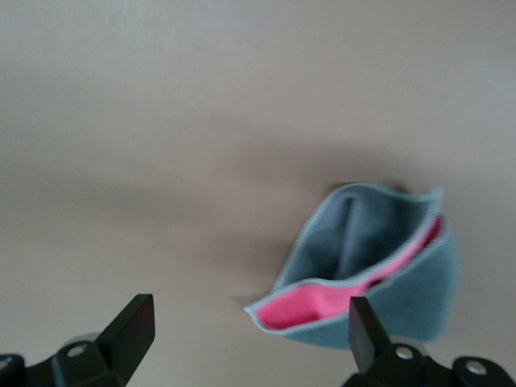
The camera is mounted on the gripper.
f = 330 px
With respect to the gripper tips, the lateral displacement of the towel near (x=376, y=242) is 9.6 cm to the right.
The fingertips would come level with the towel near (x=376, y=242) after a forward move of 11.5 cm.
